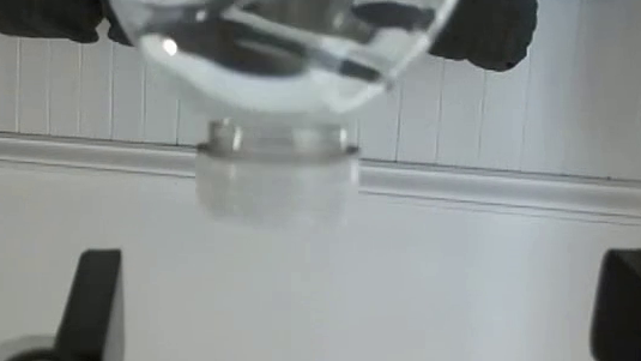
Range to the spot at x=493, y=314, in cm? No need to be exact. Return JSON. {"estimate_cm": 183}
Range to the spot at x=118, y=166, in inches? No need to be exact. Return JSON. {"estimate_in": 77}
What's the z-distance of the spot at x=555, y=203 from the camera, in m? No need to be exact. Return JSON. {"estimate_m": 1.77}
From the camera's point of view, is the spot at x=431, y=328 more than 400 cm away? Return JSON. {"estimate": false}
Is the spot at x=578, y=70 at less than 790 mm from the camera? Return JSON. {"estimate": false}
